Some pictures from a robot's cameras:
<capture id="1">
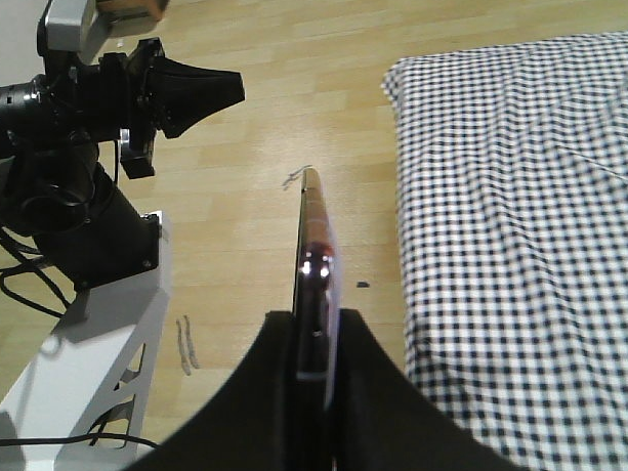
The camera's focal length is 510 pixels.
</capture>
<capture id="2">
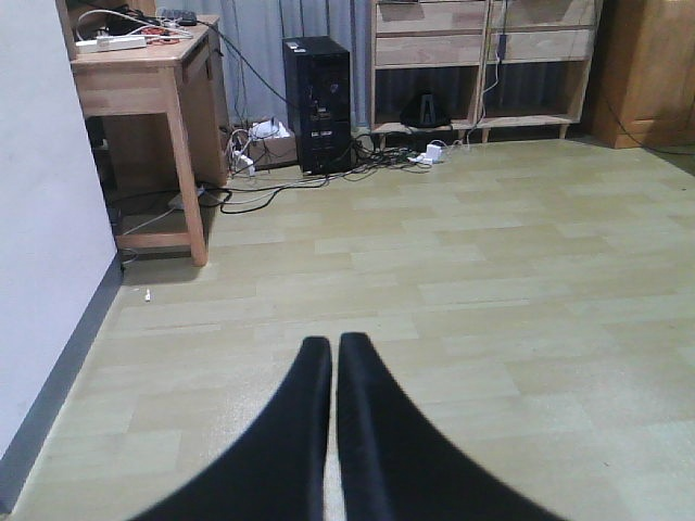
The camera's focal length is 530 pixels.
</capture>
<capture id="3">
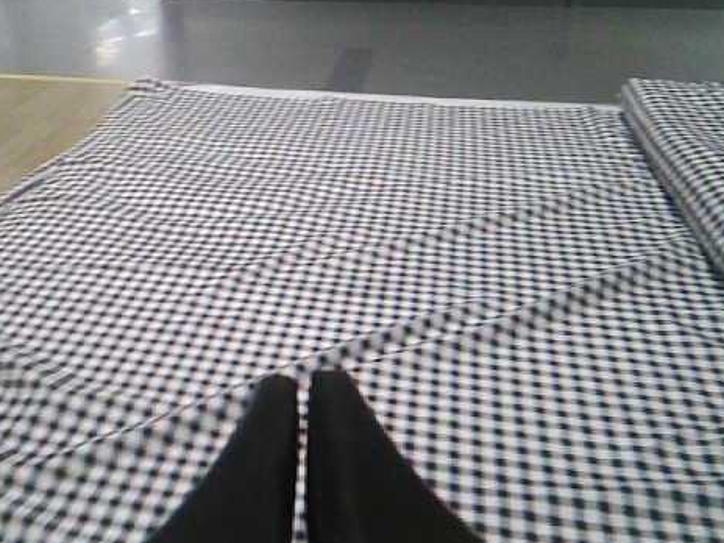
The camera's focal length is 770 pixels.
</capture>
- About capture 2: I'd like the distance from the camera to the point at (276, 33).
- About 302.1 centimetres
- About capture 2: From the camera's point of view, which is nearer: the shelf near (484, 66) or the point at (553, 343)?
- The point at (553, 343)
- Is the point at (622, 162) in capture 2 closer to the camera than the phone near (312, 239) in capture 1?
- No
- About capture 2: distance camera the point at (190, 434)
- About 126.2 centimetres
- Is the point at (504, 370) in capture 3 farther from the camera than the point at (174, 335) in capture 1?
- No
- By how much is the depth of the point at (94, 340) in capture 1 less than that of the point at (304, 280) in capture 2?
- 135.1 centimetres
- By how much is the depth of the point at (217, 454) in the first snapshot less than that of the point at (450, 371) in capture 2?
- 125.3 centimetres
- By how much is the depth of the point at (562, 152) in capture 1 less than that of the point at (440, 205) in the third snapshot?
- 30.4 centimetres
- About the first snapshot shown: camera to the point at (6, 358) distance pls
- About 150.8 centimetres
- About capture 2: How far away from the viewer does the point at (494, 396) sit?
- About 124.5 centimetres
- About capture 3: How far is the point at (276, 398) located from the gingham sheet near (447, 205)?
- About 109.6 centimetres
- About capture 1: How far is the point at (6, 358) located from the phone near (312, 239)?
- About 170.2 centimetres
